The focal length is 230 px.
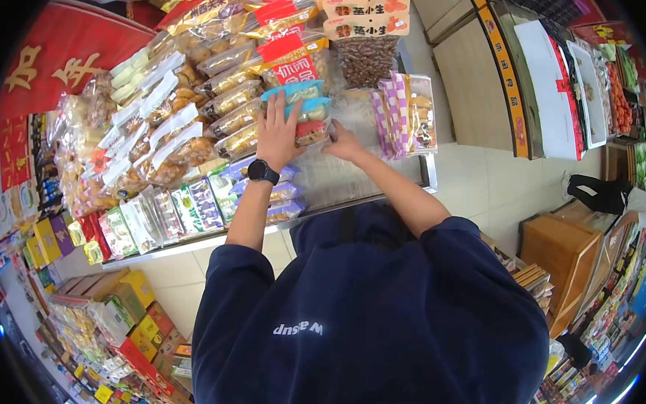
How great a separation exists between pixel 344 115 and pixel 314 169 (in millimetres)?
179

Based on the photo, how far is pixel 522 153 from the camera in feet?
2.23

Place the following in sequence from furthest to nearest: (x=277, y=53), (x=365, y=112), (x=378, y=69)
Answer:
(x=365, y=112)
(x=378, y=69)
(x=277, y=53)

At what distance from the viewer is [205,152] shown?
561mm

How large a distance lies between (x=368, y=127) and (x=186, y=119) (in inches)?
19.80

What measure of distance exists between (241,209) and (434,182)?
515mm

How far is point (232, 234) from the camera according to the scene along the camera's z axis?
0.40m

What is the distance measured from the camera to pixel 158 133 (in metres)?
0.48

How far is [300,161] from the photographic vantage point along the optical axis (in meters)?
0.66

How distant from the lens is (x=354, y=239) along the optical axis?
41.9 centimetres

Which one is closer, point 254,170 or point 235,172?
point 254,170

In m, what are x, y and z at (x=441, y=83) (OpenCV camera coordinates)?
(0.773, -0.784, 1.199)

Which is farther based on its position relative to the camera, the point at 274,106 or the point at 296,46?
the point at 274,106

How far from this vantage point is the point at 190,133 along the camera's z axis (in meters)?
0.45

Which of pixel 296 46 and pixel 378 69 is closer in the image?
pixel 296 46

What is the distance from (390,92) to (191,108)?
0.49 metres

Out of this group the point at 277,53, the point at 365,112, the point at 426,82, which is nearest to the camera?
the point at 277,53

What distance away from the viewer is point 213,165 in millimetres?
658

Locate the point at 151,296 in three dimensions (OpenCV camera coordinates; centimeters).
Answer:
(-181.6, 97.2, 173.4)

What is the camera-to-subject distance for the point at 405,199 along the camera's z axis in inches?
16.15

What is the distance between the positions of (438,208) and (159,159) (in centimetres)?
64.8

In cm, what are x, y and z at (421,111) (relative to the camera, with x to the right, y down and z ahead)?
(22.7, -21.1, 46.2)

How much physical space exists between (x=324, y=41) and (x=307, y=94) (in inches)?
5.44
